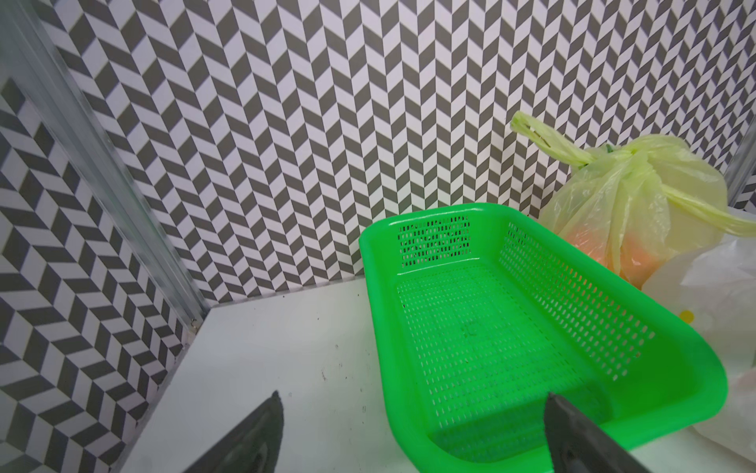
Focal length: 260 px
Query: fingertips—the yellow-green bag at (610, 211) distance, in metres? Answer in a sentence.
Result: The separation between the fingertips and the yellow-green bag at (610, 211) measures 0.371 metres.
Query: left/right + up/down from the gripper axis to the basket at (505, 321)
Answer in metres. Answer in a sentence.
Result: The sideways and vertical offset from the gripper's axis to the basket at (505, 321) is 0.148 metres to the right and 0.159 metres down.
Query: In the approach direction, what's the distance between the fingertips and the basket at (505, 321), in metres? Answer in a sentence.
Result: The fingertips would draw even with the basket after a forward move of 0.229 metres.
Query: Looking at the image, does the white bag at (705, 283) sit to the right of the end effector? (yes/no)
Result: yes
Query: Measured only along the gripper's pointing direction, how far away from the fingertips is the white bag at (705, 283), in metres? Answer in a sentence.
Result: Measured along the approach axis, the fingertips are short of the white bag at (705, 283) by 0.148 metres.
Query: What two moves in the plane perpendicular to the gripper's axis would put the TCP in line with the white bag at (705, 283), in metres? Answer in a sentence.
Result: The in-plane displacement from the gripper axis to the white bag at (705, 283) amounts to 0.289 metres to the right and 0.048 metres down.
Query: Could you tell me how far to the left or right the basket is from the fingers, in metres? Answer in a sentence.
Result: Taken left-right from the claw, the basket is located 0.148 metres to the right.
